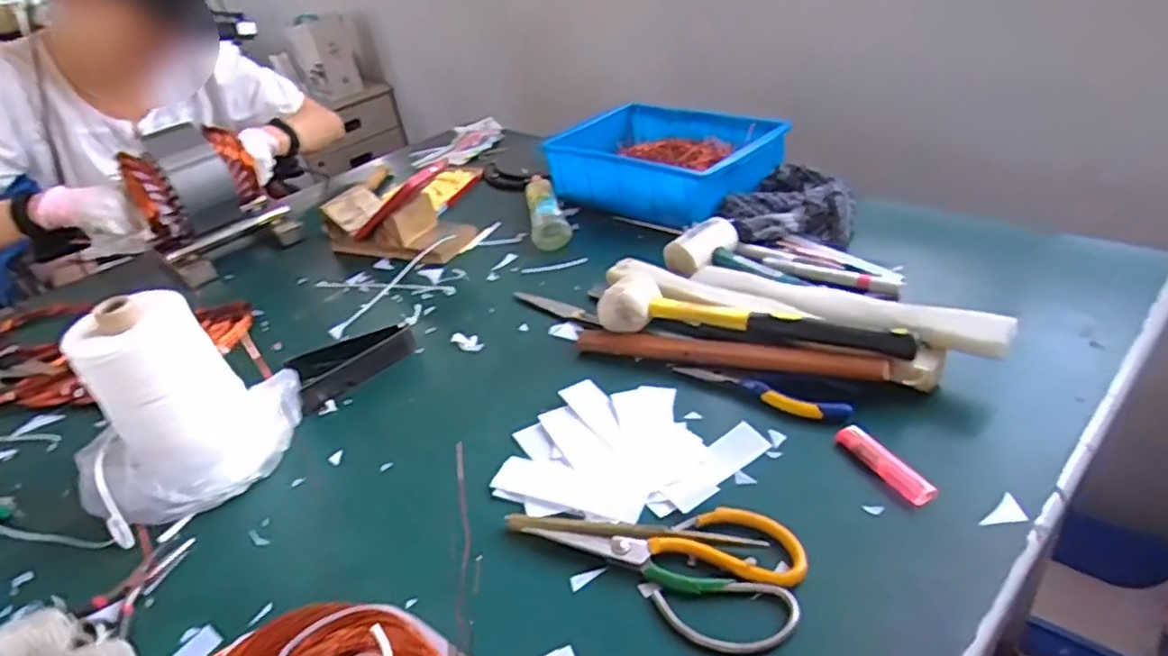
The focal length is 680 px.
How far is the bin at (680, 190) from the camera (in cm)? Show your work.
Edges: (542, 144), (773, 171)
True span ~ 32.3 cm
Apparent span = sqrt((773 - 542)**2 + (171 - 144)**2) = 233 px
Distance = focal length * true span / apparent span = 680 * 32.3 / 233 = 94.3 cm
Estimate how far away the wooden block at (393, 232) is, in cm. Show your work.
Edges: (322, 213), (478, 231)
True span ~ 21.7 cm
Apparent span = sqrt((478 - 322)**2 + (231 - 213)**2) = 157 px
Distance = focal length * true span / apparent span = 680 * 21.7 / 157 = 94.0 cm
